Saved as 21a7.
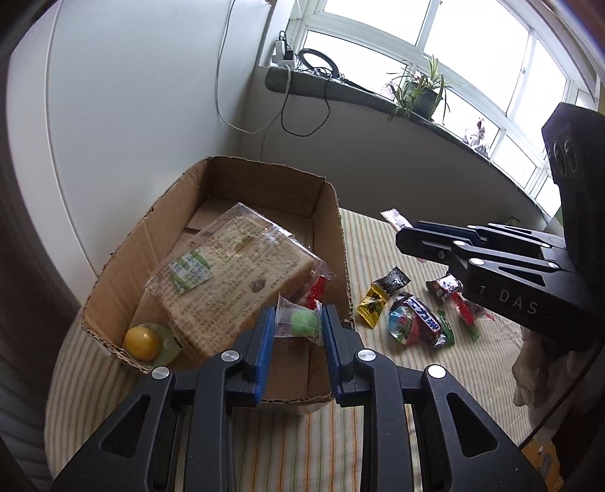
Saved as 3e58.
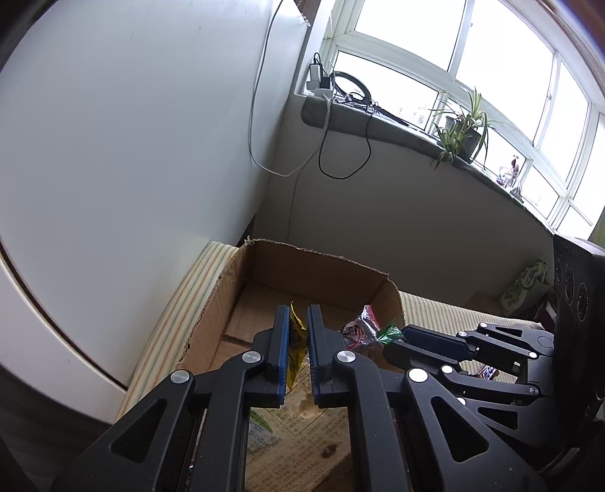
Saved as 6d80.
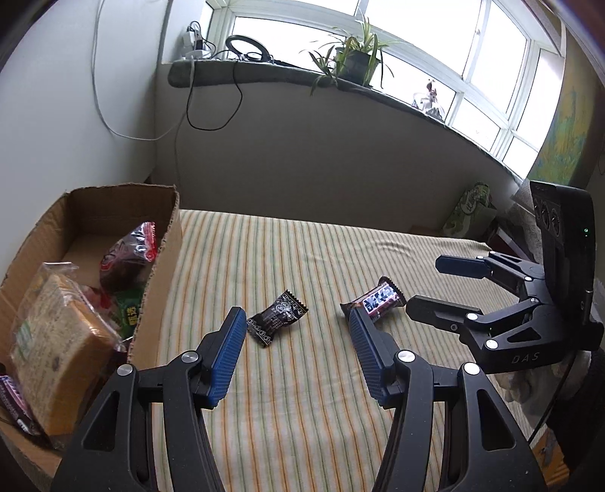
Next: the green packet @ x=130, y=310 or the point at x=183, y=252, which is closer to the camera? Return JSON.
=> {"value": "green packet @ x=130, y=310"}
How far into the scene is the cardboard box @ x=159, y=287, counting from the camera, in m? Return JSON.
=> {"value_m": 0.145}
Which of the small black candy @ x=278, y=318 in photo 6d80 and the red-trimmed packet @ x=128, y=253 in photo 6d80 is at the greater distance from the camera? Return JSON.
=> {"value": "small black candy"}
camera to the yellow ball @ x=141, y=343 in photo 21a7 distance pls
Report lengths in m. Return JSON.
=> {"value_m": 0.129}
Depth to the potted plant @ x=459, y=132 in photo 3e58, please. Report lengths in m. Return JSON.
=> {"value_m": 0.453}
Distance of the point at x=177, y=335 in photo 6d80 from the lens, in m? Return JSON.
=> {"value_m": 0.163}
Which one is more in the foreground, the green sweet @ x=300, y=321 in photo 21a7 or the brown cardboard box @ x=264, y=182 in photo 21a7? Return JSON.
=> {"value": "green sweet"}
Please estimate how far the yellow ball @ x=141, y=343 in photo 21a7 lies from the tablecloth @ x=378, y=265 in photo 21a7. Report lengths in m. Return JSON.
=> {"value_m": 0.273}
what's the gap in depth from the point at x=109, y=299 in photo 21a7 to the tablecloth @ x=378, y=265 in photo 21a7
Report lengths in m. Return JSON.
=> {"value_m": 0.169}
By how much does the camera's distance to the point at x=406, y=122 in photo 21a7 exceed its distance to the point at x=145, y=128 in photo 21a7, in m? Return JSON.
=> {"value_m": 0.373}
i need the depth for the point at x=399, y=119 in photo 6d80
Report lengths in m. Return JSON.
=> {"value_m": 0.555}
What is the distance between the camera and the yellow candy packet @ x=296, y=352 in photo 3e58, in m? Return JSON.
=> {"value_m": 0.110}
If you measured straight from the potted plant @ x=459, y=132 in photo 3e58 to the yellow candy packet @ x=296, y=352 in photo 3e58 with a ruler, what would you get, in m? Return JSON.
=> {"value_m": 0.668}
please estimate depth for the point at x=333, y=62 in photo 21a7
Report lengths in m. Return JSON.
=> {"value_m": 0.862}
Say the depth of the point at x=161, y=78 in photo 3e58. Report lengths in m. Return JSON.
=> {"value_m": 0.103}
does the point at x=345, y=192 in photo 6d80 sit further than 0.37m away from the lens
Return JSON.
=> {"value": true}
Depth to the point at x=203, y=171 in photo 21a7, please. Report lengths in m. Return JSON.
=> {"value_m": 0.265}
